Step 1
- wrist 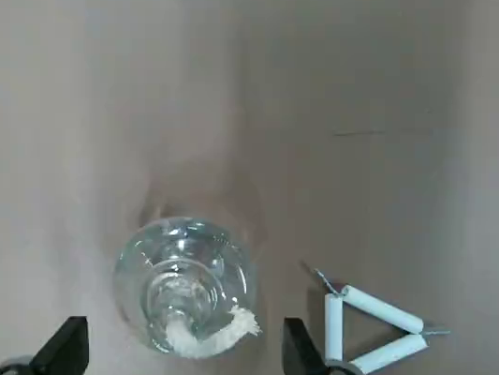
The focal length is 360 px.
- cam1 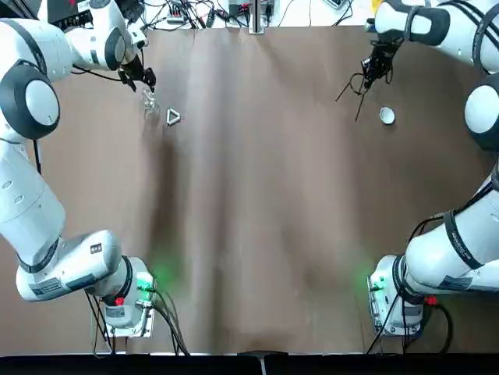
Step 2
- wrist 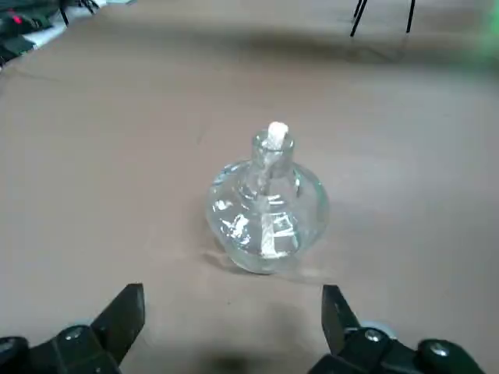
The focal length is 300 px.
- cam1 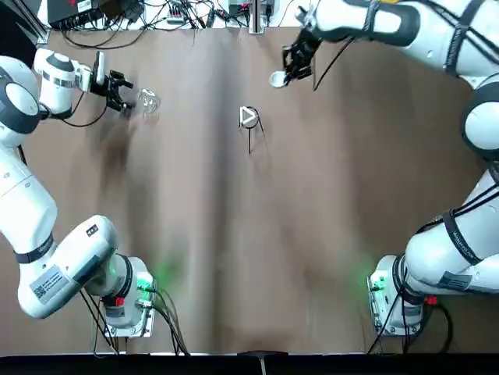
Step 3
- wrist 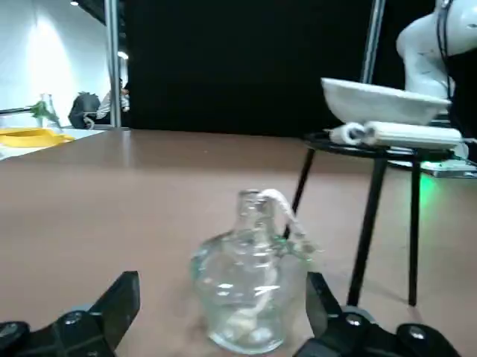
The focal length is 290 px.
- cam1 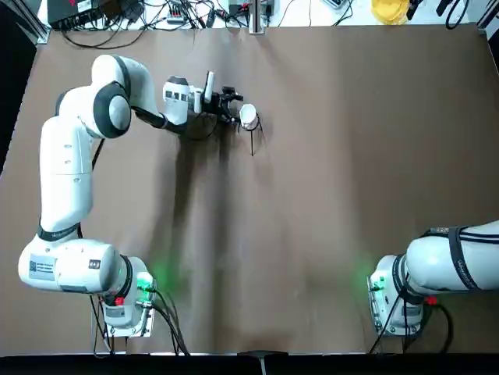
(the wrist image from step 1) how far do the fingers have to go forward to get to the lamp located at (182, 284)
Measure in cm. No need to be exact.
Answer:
5
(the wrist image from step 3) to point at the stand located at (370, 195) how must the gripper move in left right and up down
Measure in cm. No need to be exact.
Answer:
8 right, 4 up
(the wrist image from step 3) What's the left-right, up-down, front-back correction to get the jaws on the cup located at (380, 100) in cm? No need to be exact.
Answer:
7 right, 9 up, 1 back
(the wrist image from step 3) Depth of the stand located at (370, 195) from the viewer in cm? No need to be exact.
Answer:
16
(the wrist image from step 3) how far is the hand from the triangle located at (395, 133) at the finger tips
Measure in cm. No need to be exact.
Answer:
11
